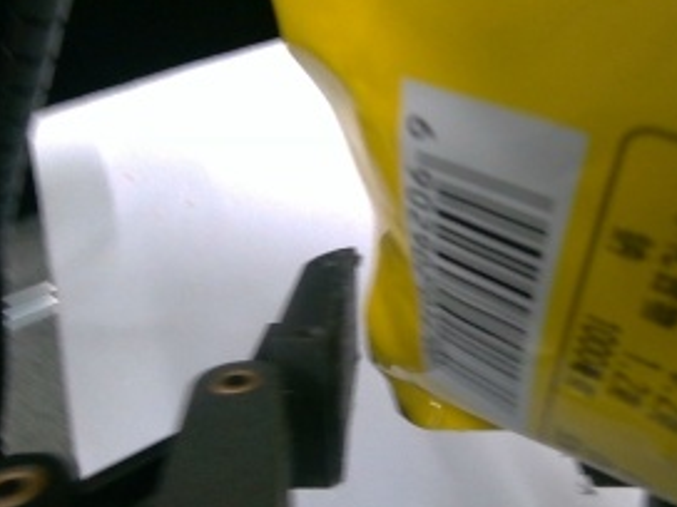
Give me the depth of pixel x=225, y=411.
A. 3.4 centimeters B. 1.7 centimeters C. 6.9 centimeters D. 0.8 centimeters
C
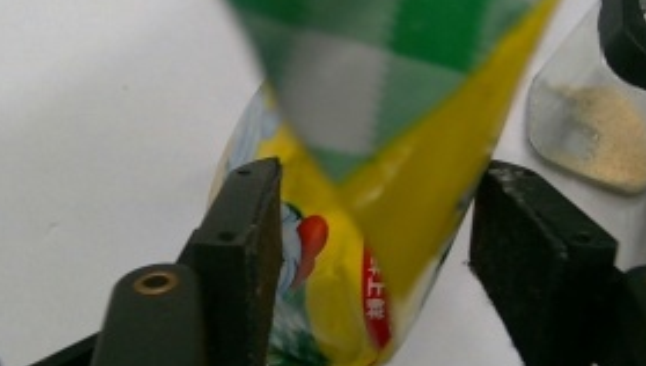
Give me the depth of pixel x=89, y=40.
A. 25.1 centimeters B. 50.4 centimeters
A
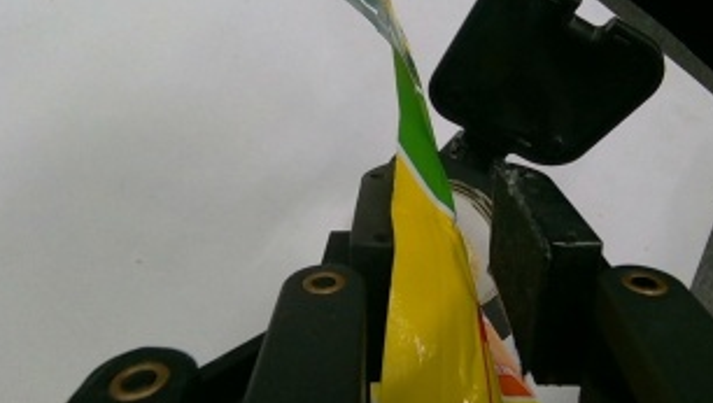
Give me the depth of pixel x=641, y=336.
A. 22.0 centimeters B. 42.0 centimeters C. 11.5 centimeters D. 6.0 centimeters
D
